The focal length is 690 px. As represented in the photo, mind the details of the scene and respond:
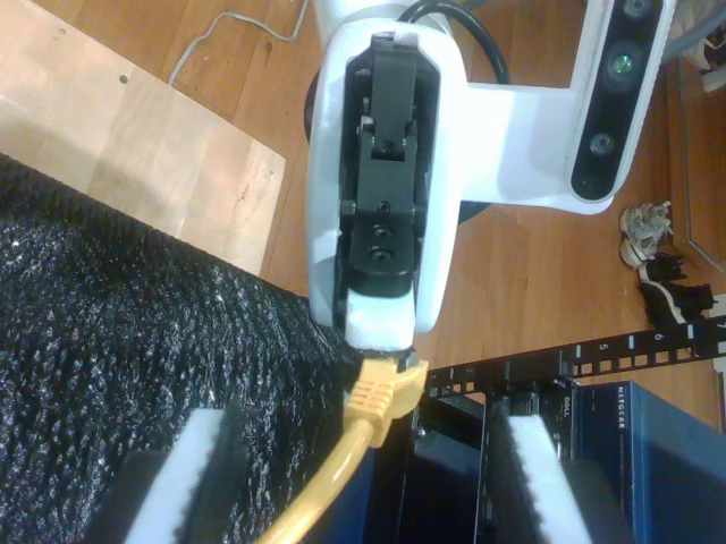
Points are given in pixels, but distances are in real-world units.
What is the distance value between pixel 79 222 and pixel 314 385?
0.227m

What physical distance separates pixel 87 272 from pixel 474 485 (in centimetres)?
45.6

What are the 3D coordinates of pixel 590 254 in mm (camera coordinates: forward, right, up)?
(2887, 911, 63)

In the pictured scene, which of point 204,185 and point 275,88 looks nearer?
point 204,185

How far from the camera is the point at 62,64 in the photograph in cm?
60.7

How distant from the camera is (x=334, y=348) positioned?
0.606m

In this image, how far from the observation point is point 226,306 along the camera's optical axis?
53.7 cm

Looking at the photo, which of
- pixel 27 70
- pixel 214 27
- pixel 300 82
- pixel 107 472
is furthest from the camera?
pixel 300 82

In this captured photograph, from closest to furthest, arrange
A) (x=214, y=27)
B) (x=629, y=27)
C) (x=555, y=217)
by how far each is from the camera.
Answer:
1. (x=629, y=27)
2. (x=214, y=27)
3. (x=555, y=217)

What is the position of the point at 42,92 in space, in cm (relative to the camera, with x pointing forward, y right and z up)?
(58.8, -27.8, 15.0)

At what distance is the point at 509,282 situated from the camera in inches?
95.70

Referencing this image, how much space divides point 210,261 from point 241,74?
1402 mm

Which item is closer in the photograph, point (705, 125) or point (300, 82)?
point (300, 82)

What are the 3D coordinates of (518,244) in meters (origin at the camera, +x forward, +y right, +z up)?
(2.529, 0.540, 0.093)

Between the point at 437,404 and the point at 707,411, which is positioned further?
the point at 707,411

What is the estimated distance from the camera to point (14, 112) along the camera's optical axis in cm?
56.7

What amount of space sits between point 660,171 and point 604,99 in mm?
3362

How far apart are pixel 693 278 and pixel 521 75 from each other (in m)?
1.315

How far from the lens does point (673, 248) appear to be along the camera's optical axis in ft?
10.494

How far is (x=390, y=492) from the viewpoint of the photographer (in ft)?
2.156

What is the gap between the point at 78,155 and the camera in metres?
0.597

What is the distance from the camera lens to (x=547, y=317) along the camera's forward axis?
2.549 m

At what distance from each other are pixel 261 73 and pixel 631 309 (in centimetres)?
196.6
